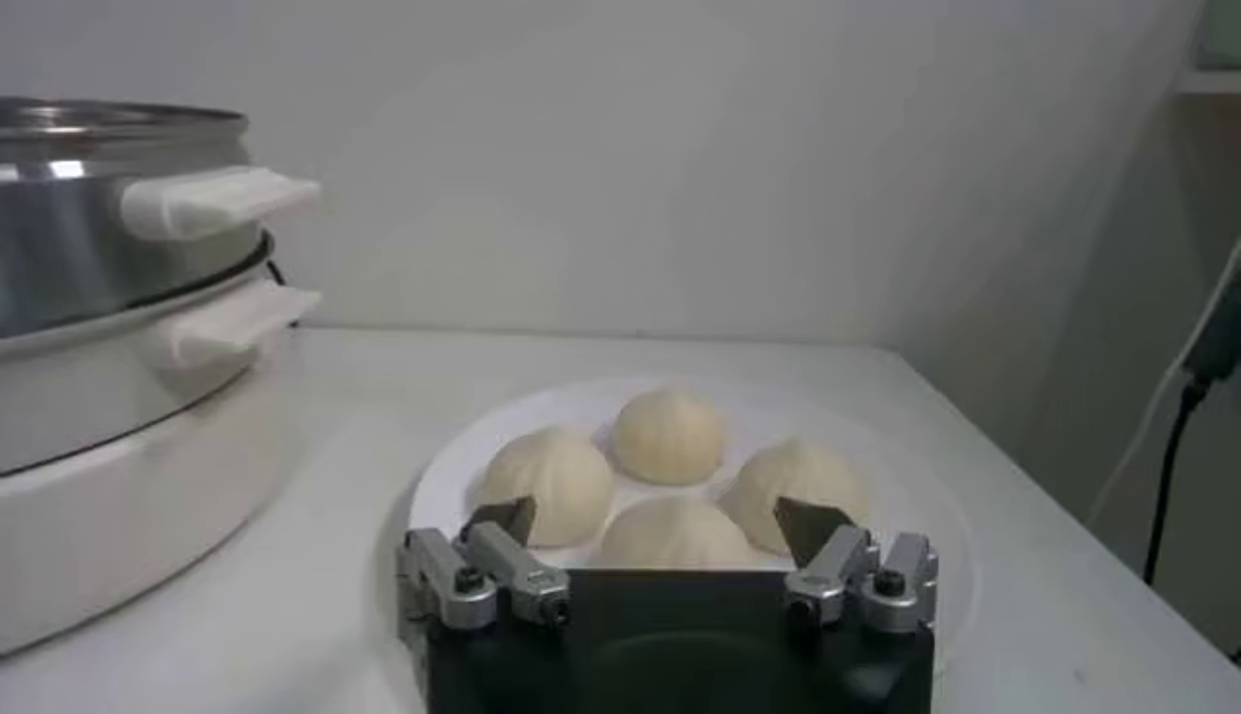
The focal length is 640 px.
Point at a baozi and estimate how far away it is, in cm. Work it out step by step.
Location: (669, 435)
Edge pixels: (609, 430), (723, 442)
Size in pixels = sqrt((723 - 609)**2 + (442 - 430)**2) = 115 px
True size ~ 7.7 cm
Depth = focal length * true size / size in pixels = 640 * 7.7 / 115 = 42.9 cm
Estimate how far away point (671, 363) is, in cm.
62.7
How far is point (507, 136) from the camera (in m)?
0.58
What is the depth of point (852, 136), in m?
0.60
